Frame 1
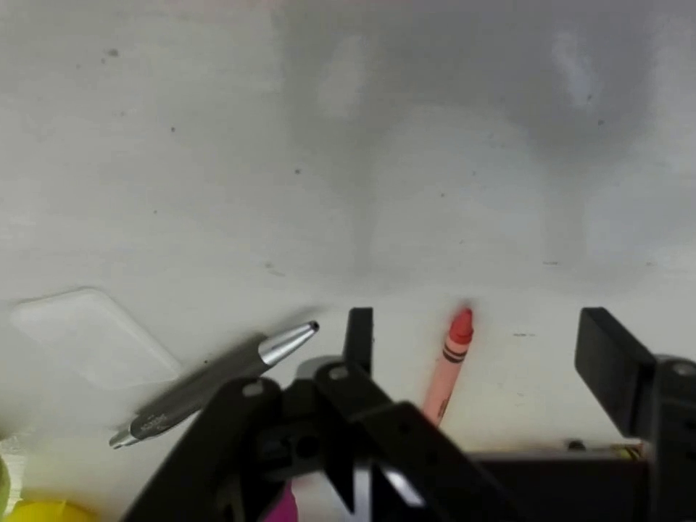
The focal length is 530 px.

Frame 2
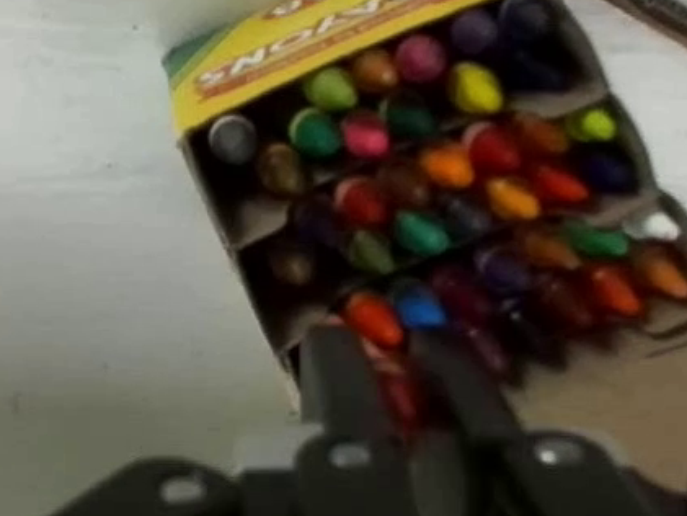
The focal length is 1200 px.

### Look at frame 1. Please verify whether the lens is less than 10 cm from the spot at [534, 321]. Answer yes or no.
No.

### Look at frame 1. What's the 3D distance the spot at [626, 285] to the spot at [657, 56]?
7.8 cm.

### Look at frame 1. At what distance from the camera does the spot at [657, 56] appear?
11.0 cm.

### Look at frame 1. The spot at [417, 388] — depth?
21.6 cm.

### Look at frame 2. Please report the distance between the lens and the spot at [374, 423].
13.9 cm.

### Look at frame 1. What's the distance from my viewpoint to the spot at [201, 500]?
8.6 cm.

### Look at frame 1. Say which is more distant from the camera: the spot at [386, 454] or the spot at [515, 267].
The spot at [515, 267].

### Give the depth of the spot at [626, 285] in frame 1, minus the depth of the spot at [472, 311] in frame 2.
-4.6 cm.

